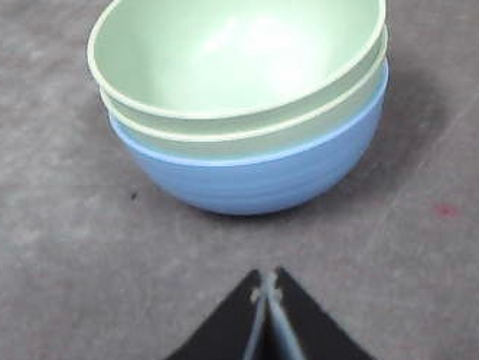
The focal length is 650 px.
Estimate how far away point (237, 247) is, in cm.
30.5
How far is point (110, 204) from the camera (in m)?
0.344
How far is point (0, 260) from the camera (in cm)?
32.1
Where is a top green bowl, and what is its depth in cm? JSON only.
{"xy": [235, 38], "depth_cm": 37.2}
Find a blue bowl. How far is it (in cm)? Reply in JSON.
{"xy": [271, 182], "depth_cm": 27.7}
